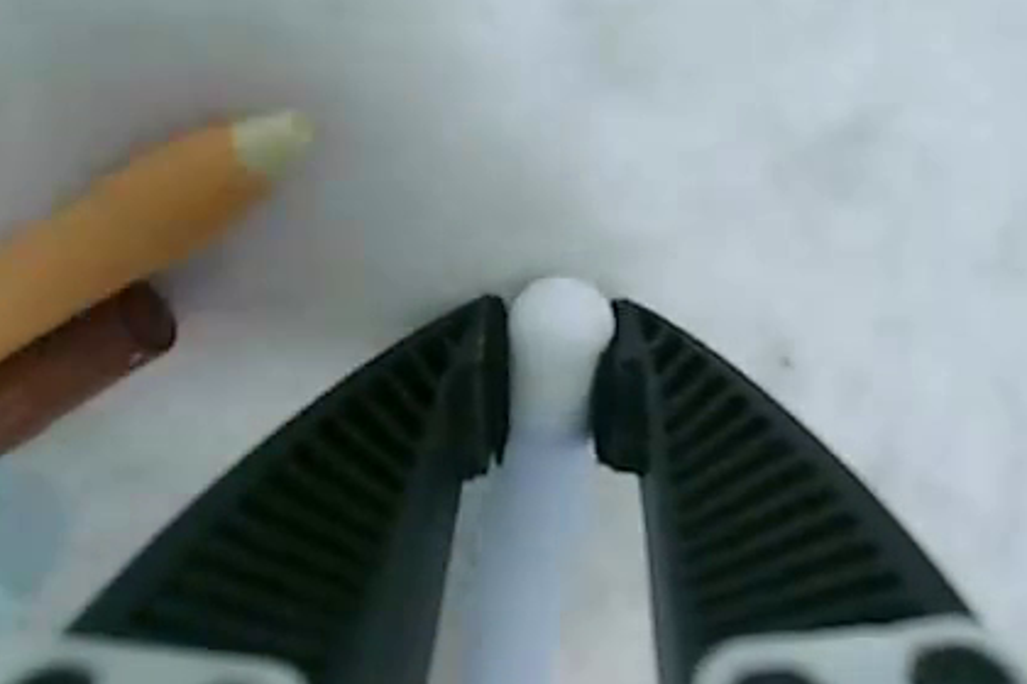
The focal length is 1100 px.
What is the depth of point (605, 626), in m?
0.160
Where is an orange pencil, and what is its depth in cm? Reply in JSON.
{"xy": [155, 211], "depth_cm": 11.7}
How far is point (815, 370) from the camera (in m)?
0.138
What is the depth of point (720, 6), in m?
0.113
